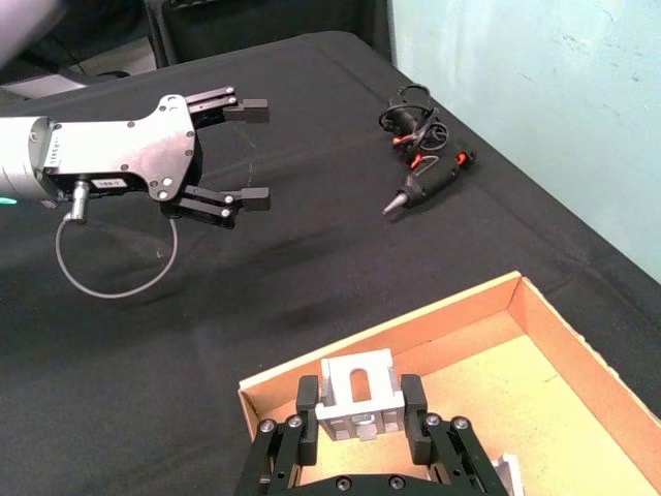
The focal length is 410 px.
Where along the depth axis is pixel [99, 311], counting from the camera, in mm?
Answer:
331 mm.
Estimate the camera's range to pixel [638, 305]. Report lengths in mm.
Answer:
303 mm.
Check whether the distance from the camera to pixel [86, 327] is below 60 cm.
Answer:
Yes.
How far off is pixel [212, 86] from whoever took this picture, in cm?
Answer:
57.9 cm.
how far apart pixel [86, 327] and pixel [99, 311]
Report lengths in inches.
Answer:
0.6 in.
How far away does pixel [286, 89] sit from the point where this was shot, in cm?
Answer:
55.9 cm.
